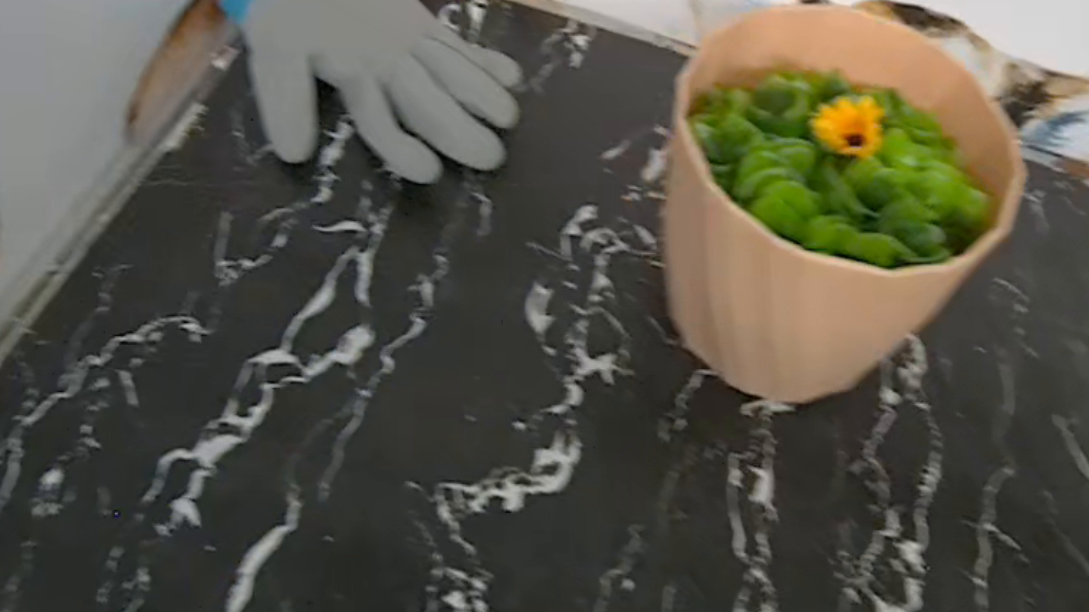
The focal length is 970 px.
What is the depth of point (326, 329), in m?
0.445
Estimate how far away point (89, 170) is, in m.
0.529
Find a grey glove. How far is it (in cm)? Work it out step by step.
Location: (334, 25)
Edges: (239, 22), (504, 154)
Apparent size = √((504 - 239)² + (154 - 22)²) = 296 px
True size ≈ 16.5 cm
Depth = focal length · true size / apparent size = 970 · 16.5 / 296 = 54.1 cm
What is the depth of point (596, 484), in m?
0.410
